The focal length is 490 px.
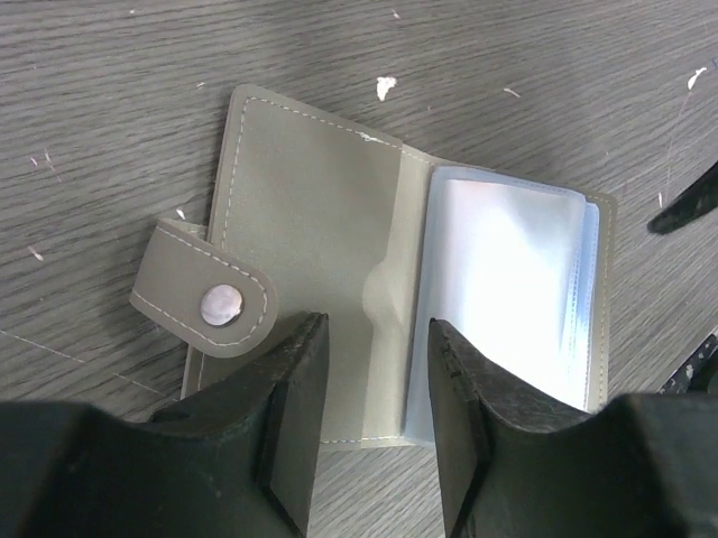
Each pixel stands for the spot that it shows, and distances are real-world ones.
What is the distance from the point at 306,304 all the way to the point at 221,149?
0.171ft

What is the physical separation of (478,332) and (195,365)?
3.73 inches

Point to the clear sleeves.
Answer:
[503, 291]

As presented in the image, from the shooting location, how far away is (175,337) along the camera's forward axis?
0.439ft

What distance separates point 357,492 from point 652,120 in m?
0.245

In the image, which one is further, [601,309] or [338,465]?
[601,309]

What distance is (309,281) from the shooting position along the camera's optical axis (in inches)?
6.03

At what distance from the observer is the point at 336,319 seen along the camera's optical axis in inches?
6.20

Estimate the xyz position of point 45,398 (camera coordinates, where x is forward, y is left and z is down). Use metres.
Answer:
(0.119, 0.075, 0.031)

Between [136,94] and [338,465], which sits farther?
[338,465]

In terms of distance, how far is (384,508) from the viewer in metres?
0.167

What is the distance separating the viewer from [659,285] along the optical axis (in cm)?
25.8

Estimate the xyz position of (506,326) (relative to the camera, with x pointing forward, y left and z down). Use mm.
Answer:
(176, -54, 21)

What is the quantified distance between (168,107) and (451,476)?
117 millimetres

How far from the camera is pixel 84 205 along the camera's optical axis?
0.405 ft

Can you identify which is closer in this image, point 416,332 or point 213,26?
point 213,26

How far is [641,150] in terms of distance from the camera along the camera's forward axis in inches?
9.88

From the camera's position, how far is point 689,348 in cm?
27.4
